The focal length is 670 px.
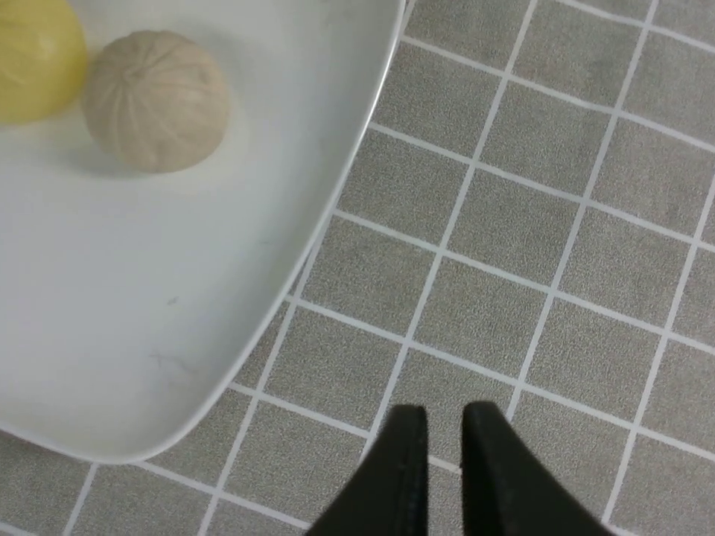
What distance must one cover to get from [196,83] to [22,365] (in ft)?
0.422

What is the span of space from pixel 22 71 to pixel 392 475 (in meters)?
0.212

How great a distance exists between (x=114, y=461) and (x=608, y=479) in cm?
18.8

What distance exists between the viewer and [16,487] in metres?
0.278

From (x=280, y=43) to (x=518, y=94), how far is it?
0.341ft

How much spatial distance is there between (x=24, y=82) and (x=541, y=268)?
203 mm

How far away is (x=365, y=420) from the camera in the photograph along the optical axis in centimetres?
27.3

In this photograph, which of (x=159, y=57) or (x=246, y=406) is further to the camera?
(x=246, y=406)

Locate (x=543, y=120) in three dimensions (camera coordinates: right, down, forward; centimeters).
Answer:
(8.0, -6.4, 28.7)

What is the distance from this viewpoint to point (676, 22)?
28.9 centimetres

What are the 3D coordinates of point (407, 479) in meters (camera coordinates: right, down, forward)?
(0.007, 0.028, 0.088)

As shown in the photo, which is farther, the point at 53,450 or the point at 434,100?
the point at 434,100

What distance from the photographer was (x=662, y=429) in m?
0.264

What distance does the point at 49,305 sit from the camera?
0.277 metres

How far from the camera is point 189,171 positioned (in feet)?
0.926

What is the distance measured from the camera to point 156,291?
27.5 centimetres

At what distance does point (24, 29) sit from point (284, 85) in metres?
0.096

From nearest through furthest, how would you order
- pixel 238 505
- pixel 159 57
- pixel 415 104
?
pixel 159 57, pixel 238 505, pixel 415 104

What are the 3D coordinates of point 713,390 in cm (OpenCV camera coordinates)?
(14.5, 5.0, 26.5)

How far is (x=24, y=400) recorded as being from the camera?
0.886 feet

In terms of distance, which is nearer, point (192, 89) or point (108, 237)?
point (192, 89)

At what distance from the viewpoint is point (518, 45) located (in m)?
0.293

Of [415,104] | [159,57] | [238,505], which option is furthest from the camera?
[415,104]
